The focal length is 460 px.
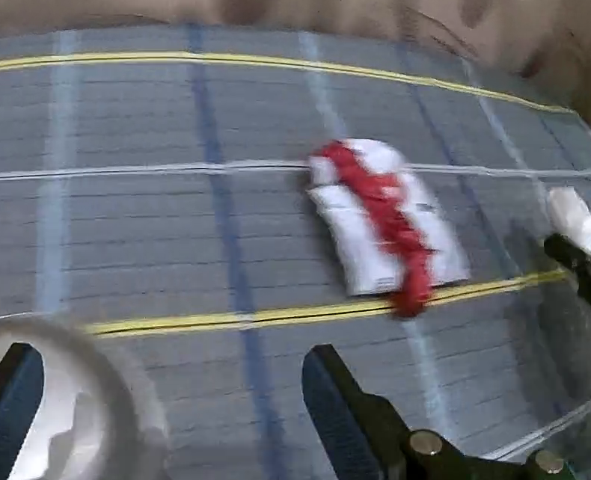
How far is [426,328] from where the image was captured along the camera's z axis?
0.277 metres

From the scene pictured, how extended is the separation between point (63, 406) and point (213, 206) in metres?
0.158

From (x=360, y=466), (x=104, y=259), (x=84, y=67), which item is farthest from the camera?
(x=84, y=67)

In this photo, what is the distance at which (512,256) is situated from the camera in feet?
1.116

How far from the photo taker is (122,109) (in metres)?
0.301

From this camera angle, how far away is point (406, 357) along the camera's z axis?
0.262 metres

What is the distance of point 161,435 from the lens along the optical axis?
196mm

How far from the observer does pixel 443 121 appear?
1.352 feet

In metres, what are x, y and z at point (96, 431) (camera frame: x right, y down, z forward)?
(-0.072, 0.075, 0.153)

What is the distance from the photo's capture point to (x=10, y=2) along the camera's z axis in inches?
10.67

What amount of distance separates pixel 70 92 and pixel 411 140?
277 millimetres

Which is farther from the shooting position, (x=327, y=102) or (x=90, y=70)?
(x=327, y=102)

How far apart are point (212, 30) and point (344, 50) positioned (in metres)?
0.126

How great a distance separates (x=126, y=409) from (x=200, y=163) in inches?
6.70

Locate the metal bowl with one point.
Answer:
(36,445)

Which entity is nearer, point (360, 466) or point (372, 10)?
point (360, 466)

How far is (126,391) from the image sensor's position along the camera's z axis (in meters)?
0.198

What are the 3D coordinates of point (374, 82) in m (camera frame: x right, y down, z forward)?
(0.078, -0.141, 0.403)
